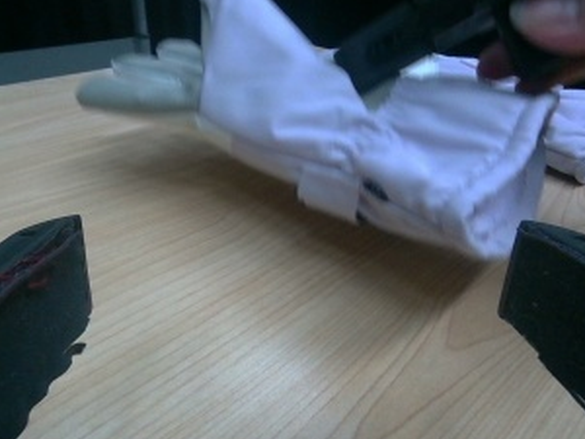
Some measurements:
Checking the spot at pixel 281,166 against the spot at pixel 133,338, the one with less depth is the spot at pixel 133,338.
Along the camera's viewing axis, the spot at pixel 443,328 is 0.180 m out.
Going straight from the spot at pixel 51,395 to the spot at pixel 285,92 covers 0.154 m.
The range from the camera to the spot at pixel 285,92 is 0.195 m.
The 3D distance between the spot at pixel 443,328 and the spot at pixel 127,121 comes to 0.292 m.
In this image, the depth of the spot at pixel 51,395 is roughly 0.138 m.
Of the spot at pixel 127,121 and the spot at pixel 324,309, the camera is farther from the spot at pixel 127,121.
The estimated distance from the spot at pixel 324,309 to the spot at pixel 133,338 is 0.080 m.
